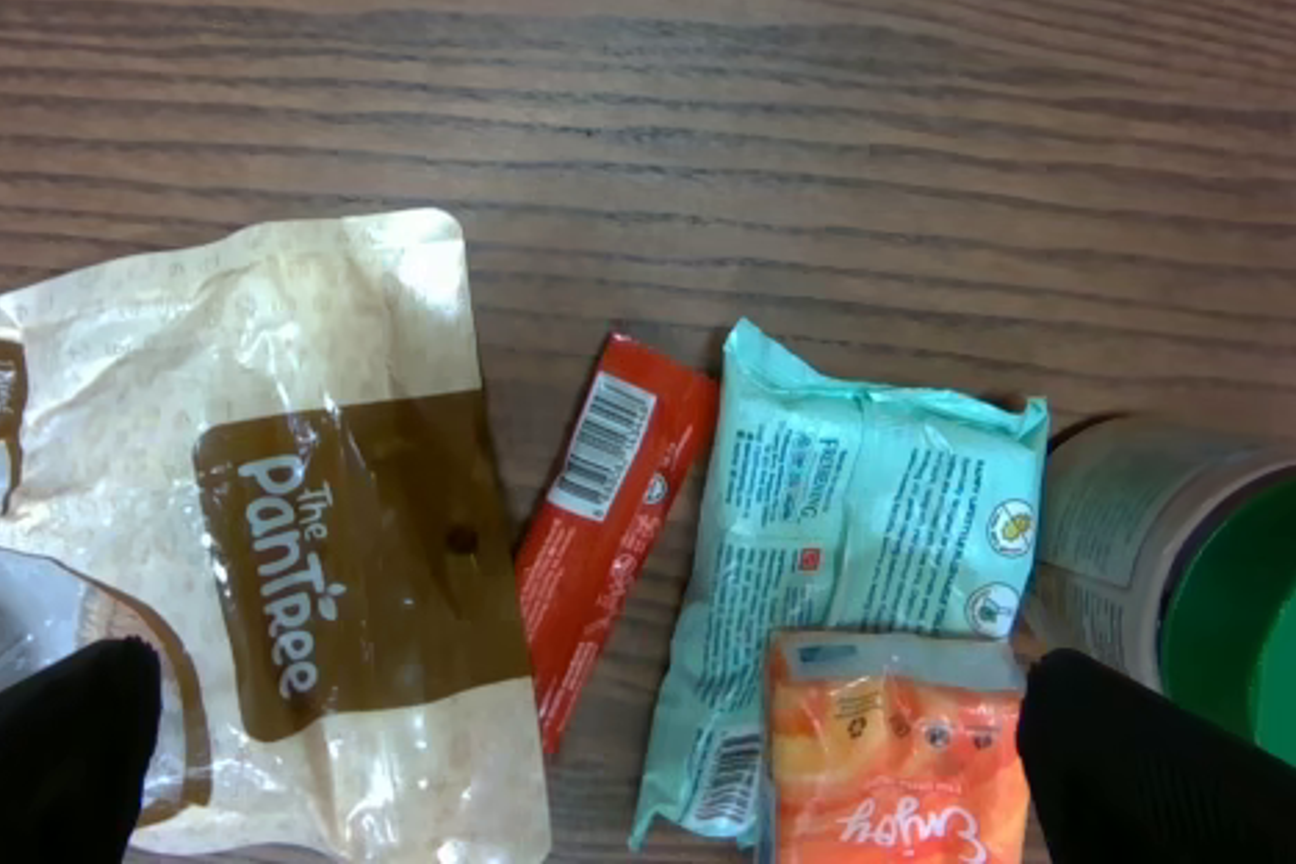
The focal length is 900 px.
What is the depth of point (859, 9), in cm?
21.2
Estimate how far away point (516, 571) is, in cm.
21.3
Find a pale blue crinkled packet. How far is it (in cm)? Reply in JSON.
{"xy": [870, 499], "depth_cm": 20.1}
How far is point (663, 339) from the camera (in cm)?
21.8
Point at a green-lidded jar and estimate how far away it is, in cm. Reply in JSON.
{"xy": [1258, 571], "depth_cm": 15.1}
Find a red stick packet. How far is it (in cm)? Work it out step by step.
Position in the image: (643, 425)
Endpoints: (535, 520), (637, 570)
Apparent span = √((637 − 535)² + (570 − 520)²) = 114 px
True span ≈ 2.8 cm
Distance = focal length × true span / apparent span = 900 × 2.8 / 114 = 22.1 cm
